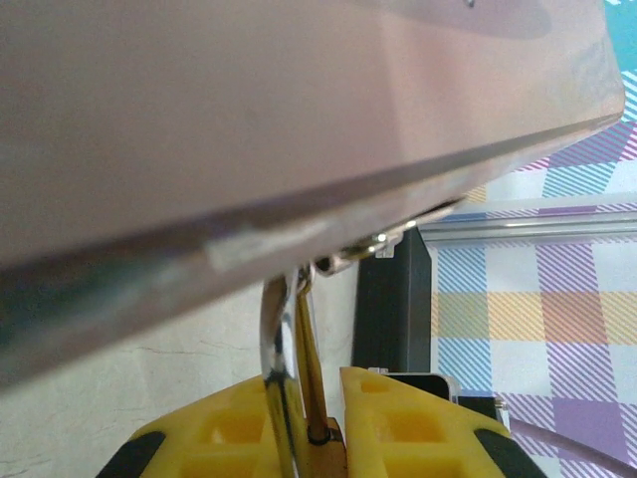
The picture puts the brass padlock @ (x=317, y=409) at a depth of 6.7cm.
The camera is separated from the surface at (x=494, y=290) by 72.3cm.
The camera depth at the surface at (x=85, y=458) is 15.7cm.
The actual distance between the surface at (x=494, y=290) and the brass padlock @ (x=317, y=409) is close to 74.0cm.
